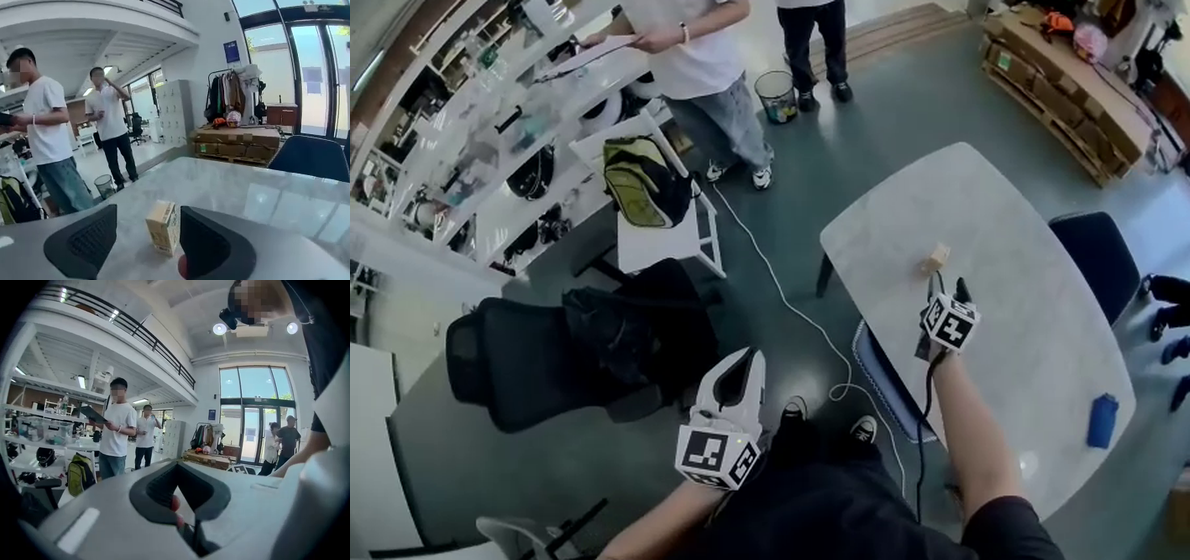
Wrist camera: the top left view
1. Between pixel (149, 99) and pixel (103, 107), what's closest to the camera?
The closer one is pixel (103, 107).
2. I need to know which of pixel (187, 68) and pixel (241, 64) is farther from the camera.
Pixel (187, 68), I'd say.
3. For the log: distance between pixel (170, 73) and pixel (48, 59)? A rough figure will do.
I get 10 ft.
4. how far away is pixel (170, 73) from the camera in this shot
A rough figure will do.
11 ft.
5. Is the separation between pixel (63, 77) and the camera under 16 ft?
yes
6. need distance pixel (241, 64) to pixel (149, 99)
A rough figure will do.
I get 10 ft.
